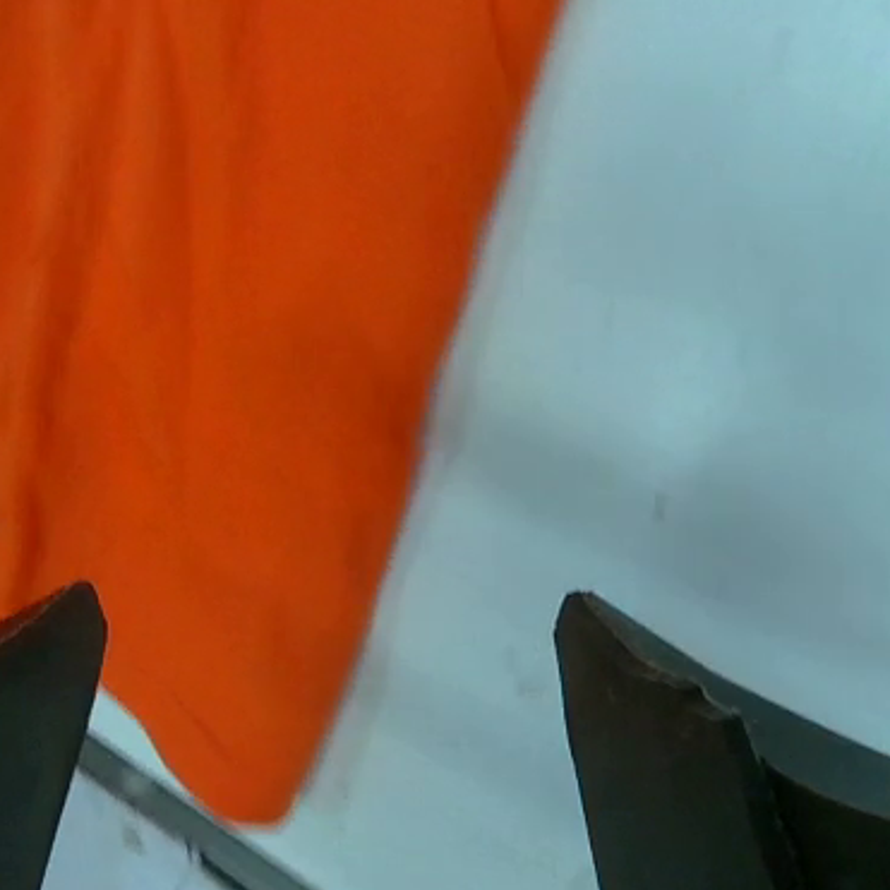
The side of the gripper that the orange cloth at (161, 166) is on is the left.
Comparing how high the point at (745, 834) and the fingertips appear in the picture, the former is lower.
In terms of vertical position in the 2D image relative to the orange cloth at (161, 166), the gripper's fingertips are further down.
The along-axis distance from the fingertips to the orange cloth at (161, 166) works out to 11.8 cm.
